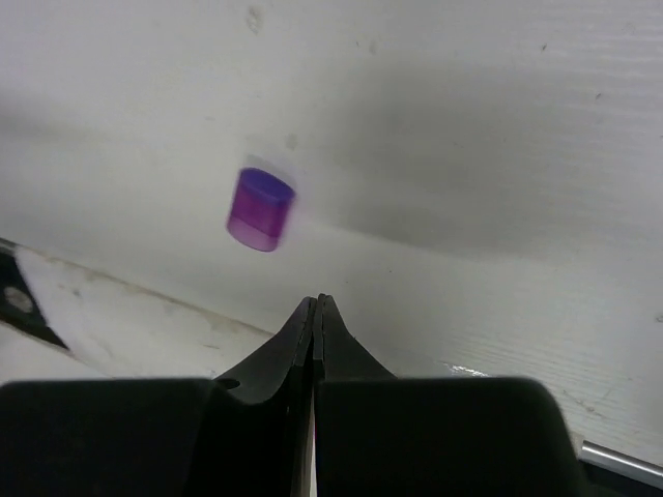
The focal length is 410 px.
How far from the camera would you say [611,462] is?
187 millimetres

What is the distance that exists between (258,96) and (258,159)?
0.028 meters

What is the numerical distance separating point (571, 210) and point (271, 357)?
0.114m

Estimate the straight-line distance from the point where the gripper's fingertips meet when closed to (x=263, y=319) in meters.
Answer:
0.106

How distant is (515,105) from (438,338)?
108 millimetres

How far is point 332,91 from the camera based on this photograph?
15.7 cm

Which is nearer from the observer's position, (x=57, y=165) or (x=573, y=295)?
(x=573, y=295)

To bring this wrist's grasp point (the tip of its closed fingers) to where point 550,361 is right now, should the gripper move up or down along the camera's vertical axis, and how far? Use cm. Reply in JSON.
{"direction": "down", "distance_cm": 2.8}

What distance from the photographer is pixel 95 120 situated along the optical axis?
0.742 feet

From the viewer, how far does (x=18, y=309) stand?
16.90 inches

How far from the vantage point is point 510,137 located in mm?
137

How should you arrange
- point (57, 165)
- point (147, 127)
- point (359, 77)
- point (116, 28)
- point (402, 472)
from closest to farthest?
point (402, 472) → point (359, 77) → point (116, 28) → point (147, 127) → point (57, 165)

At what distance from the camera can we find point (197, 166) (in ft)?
0.683

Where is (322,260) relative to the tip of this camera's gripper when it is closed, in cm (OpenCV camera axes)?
(0.0, -1.5, 5.2)

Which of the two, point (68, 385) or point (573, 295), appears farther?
point (573, 295)

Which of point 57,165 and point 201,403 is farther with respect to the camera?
point 57,165

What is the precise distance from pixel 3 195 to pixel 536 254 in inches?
14.79

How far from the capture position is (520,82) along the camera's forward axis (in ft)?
0.419

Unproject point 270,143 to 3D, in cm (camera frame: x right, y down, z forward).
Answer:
(-2.8, -4.8, 18.1)

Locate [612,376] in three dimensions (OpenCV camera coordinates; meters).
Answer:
(0.112, 0.050, 0.163)

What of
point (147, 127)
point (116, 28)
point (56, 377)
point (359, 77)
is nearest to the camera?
point (359, 77)

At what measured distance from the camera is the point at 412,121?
0.149 metres

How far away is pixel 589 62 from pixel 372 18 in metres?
0.069

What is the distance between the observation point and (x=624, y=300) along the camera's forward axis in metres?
0.146

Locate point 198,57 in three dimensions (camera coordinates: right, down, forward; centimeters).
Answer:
(-5.8, -8.4, 17.6)

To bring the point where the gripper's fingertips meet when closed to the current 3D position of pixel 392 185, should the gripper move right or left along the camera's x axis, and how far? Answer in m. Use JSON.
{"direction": "right", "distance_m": 0.029}
